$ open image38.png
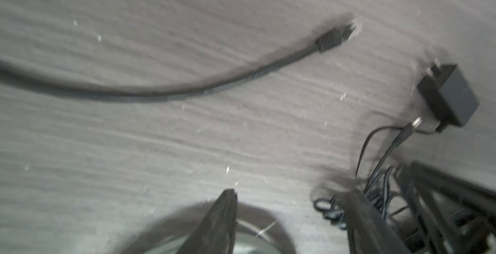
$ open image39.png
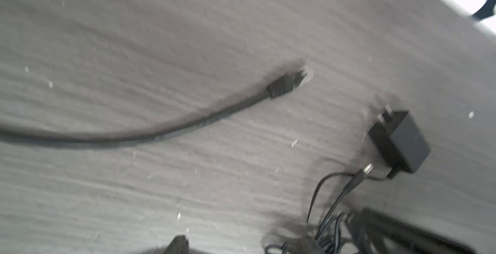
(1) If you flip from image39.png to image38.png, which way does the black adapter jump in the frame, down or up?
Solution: up
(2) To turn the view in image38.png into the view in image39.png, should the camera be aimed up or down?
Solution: up
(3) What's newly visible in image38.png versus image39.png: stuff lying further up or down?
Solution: down
